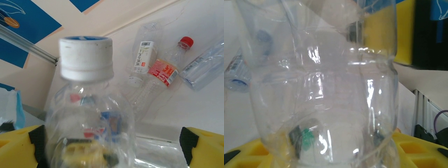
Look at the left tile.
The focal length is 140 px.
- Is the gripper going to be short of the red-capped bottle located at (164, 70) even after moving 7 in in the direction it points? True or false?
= True.
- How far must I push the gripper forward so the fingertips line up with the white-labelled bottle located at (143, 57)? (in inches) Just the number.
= 11.6
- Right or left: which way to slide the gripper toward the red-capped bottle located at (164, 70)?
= right
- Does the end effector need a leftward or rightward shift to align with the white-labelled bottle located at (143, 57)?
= right
